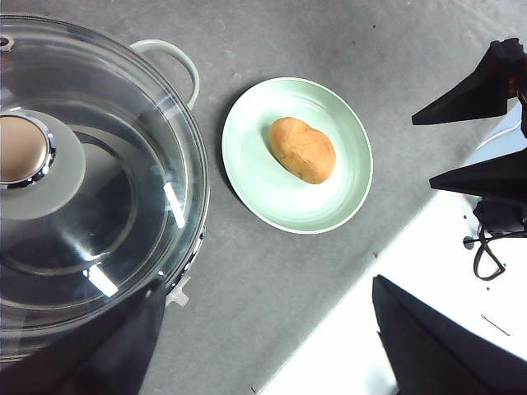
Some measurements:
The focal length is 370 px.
Question: A case fits the potato snugly. Would there be room to spare if the plate @ x=256, y=176 were put in it instead?
A: no
B: yes
Answer: A

Question: In a largest-first ranking, would it be wrong to place the potato behind the plate @ x=256, y=176?
A: no
B: yes
Answer: A

